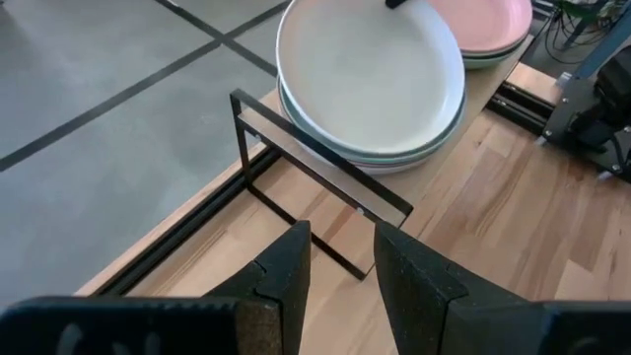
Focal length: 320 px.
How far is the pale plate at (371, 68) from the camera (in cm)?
32.7
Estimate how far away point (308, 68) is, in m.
0.320
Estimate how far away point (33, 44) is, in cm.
188.4
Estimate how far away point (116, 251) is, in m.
1.233
